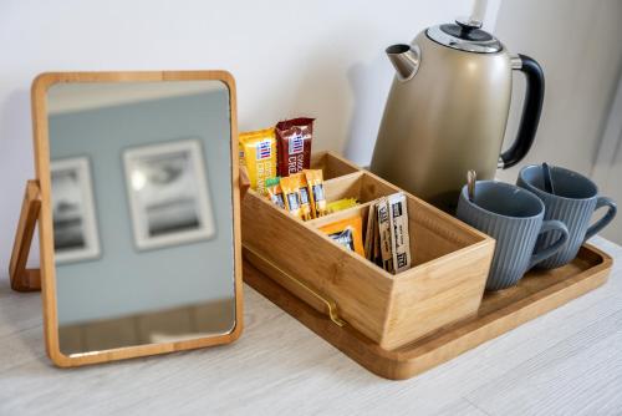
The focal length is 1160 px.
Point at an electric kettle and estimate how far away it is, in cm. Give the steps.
Location: (452, 111)
Opposite edges: (409, 191), (494, 39)
Size in pixels = √((494 - 409)² + (191 - 39)²) = 174 px
Real size ≈ 17.8 cm
Depth = focal length · real size / size in pixels = 1160 · 17.8 / 174 = 118.7 cm
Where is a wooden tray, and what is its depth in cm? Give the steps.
Location: (455, 334)
Opposite edges: (249, 284), (607, 277)
Size in pixels = √((607 - 249)² + (284 - 277)²) = 358 px
Real size ≈ 34.3 cm
Depth = focal length · real size / size in pixels = 1160 · 34.3 / 358 = 111.1 cm
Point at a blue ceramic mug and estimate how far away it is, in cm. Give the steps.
Location: (510, 228)
Opposite edges: (479, 181), (533, 265)
Size in pixels = √((533 - 479)² + (265 - 181)²) = 100 px
Real size ≈ 9.8 cm
Depth = focal length · real size / size in pixels = 1160 · 9.8 / 100 = 113.7 cm
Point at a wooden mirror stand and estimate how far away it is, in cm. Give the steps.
Location: (29, 232)
Opposite edges: (11, 254), (243, 167)
Size in pixels = √((243 - 11)² + (254 - 167)²) = 248 px
Real size ≈ 21.6 cm
Depth = focal length · real size / size in pixels = 1160 · 21.6 / 248 = 101.0 cm
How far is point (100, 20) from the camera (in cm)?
106.2
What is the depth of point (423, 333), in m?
1.08
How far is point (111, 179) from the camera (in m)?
1.01
